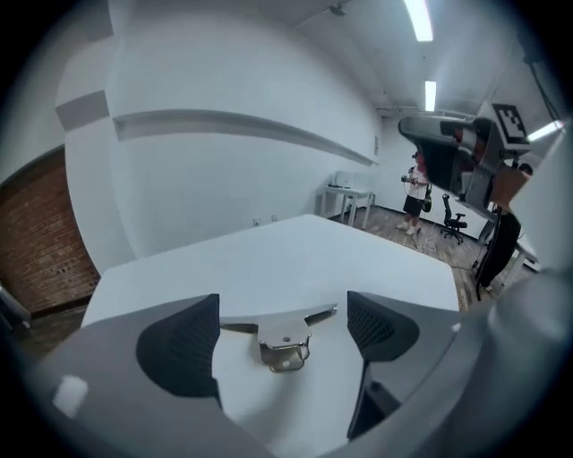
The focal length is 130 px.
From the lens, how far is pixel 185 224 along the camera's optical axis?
40.10 inches

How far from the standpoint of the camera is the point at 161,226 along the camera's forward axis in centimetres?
88.4

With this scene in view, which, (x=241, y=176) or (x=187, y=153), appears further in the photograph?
(x=241, y=176)

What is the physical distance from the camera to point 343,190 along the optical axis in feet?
5.523

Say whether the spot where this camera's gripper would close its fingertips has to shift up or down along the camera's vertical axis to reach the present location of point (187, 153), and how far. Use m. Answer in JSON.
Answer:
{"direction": "up", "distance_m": 0.651}

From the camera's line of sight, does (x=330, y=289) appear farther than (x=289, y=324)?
Yes

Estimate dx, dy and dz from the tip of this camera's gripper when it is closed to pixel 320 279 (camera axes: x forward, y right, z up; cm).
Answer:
(14.5, 6.0, -4.9)

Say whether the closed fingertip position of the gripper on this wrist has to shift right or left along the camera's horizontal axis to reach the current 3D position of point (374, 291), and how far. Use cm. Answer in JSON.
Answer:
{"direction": "right", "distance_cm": 16.2}

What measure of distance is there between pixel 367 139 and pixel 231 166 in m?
2.920

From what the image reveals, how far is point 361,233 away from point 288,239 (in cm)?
27.1

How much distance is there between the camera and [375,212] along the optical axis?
316.0 cm

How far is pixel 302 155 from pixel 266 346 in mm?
1842

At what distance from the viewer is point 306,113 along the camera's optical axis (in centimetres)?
126.3

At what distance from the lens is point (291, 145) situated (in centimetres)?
145.0

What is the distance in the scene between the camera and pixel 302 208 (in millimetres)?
1921

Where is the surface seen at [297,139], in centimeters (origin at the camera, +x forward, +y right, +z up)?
(147.5, 14.1, 108.2)

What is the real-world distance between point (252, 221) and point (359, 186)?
1.558 meters

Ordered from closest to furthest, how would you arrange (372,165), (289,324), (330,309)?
(289,324), (330,309), (372,165)

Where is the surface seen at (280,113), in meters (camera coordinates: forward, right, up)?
(1.089, -0.053, 1.135)

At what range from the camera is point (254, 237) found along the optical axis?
0.411m

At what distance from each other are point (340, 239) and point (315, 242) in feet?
0.297

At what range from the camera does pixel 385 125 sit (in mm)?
2790

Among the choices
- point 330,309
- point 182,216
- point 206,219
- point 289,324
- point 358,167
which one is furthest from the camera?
point 358,167

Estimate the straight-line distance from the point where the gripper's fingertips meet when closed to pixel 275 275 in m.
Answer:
0.162

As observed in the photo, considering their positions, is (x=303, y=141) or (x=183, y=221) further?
(x=303, y=141)

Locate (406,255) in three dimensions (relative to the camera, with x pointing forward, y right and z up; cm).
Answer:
(32.1, 36.2, -8.2)

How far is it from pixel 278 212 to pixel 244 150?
80.7 centimetres
